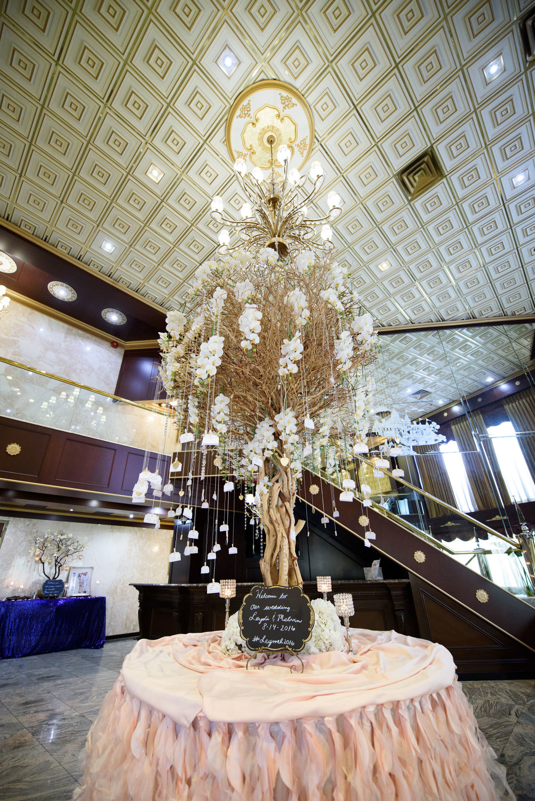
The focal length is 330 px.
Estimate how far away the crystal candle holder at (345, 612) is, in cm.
192.1
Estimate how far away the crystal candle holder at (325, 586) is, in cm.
217.6
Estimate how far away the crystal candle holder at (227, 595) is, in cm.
223.0
